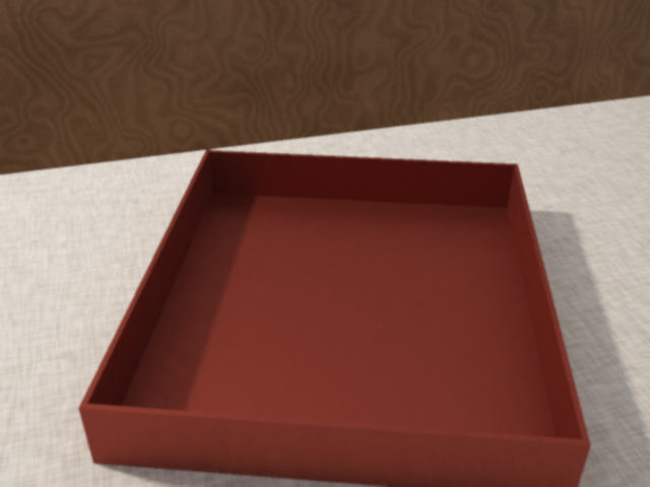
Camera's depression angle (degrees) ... 34
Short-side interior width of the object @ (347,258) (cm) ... 20
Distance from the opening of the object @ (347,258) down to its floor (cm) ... 3
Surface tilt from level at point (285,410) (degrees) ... 0
